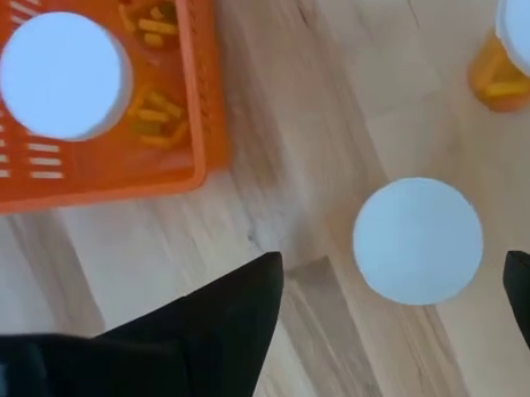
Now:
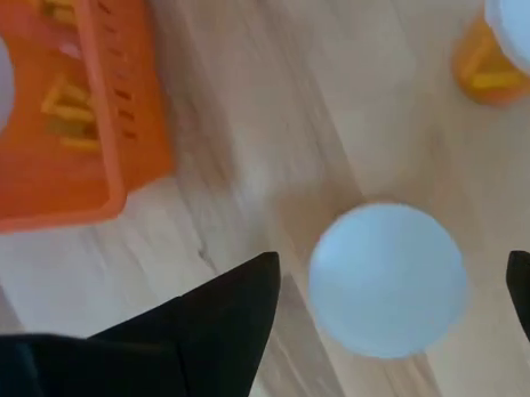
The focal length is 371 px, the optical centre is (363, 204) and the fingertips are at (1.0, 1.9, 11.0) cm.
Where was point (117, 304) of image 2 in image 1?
[174, 278]
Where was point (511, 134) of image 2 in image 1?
[520, 135]
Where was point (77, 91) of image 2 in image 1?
[158, 97]
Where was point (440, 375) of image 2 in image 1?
[458, 351]
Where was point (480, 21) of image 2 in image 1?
[492, 36]
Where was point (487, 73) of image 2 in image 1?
[498, 83]
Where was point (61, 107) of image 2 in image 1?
[143, 111]
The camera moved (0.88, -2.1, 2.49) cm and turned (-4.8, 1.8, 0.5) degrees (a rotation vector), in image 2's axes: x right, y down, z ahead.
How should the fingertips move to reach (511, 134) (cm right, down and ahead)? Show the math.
Match in image 1: (520, 135)
Lens distortion: small
Corrected for the turn = (520, 135) rotated by (4.8, -1.8, -0.5) degrees = (509, 102)
Parallax in y = 102 − 134 = -32 px
Pixels from centre = 102 − 204 = -102 px
Depth = (focal length × move down − pixels from centre × move ahead) ÷ parallax = (371 × (-2.1) − (-102) × 2.49) ÷ (-32) = (-779.1 − (-253.98)) ÷ (-32) = -525.12 ÷ (-32) = 16.4 cm
Right of the camera = (x − centre x) × depth ÷ focal length = (511 − 363) × 16.4 ÷ 371 = 6.5 cm
Down from the camera = (y − centre y) × depth ÷ focal length = (134 − 204) × 16.4 ÷ 371 = -3.1 cm
Offset = (right, down, depth) − fingertips = (6.5, -3.1, 16.4) − (1.0, 1.9, 11.0) = (5.5, -5.0, 5.4) cm
If I closed now, would that point be between the fingertips? no
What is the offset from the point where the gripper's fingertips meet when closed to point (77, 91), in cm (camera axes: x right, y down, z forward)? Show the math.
Match in image 1: (158, 97)
Lens distortion: small
Corrected for the turn = (158, 97) rotated by (4.8, -1.8, -0.5) degrees = (135, 62)
Parallax in x = 135 − 77 = 58 px
Pixels from centre = 135 − 363 = -228 px
Depth = (focal length × move right − pixels from centre × move ahead) ÷ parallax = (371 × 0.88 − (-228) × 2.49) ÷ 58 = (326.48 − (-567.72)) ÷ 58 = 894.2 ÷ 58 = 15.4 cm
Right of the camera ≈ -12.1 cm
Down from the camera ≈ -4.7 cm
Offset = (right, down, depth) − fingertips = (-12.1, -4.7, 15.4) − (1.0, 1.9, 11.0) = (-13.1, -6.6, 4.4) cm
If I closed now, would that point be between the fingertips? no
